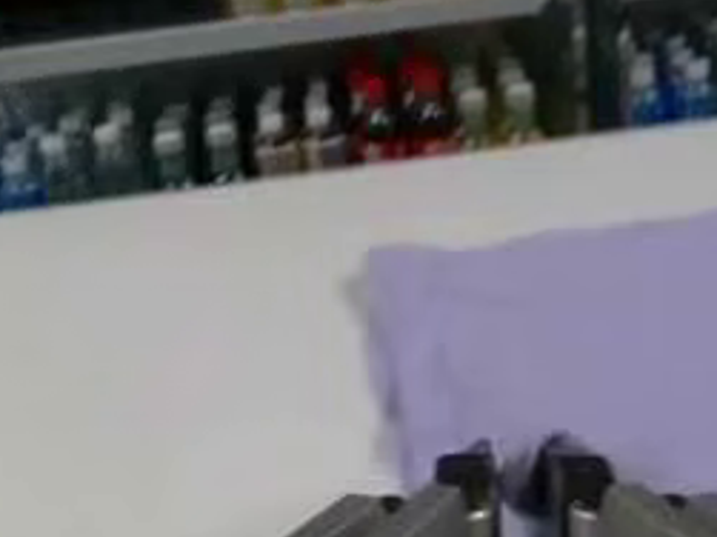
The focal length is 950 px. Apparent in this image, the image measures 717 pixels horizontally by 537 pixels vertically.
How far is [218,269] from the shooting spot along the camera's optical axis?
452mm

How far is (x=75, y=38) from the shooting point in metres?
1.250

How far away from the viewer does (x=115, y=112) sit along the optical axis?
1.406 m

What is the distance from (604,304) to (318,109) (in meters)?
1.024

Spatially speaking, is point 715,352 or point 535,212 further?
point 535,212

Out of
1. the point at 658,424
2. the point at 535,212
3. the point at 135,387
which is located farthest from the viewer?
the point at 535,212

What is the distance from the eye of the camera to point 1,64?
49.52 inches

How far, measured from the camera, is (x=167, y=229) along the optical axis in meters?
0.500

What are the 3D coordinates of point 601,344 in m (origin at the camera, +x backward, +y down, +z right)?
(-0.356, 0.029, 0.094)

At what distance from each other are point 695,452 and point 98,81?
139.4 centimetres

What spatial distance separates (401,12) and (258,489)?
1.027 meters

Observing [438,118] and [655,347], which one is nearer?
[655,347]

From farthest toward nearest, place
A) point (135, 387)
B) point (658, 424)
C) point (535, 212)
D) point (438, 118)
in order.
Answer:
point (438, 118) > point (535, 212) > point (135, 387) > point (658, 424)

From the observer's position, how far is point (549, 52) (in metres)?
1.310

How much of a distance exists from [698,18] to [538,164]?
3.694 ft

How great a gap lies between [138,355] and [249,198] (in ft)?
0.478

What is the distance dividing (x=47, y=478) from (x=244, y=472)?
0.227ft

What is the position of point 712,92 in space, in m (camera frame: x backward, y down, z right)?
(-1.347, -0.261, 0.528)

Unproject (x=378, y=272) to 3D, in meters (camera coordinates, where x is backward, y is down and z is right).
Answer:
(-0.415, 0.002, 0.010)

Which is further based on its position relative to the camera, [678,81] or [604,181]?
[678,81]

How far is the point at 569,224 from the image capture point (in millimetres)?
443

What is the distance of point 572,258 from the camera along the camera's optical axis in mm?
407

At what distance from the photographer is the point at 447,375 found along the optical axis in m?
0.350
